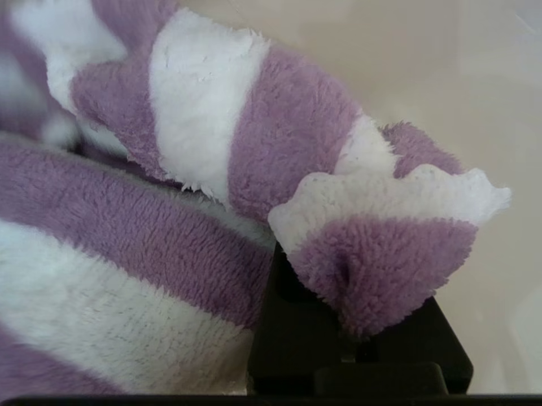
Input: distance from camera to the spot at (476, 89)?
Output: 16.6cm
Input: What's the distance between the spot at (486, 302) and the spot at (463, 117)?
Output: 8.8cm
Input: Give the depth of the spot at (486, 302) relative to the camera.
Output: 16.2cm
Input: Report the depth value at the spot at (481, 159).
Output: 16.6cm
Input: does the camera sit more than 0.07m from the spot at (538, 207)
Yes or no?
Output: Yes
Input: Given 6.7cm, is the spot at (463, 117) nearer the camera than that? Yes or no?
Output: No
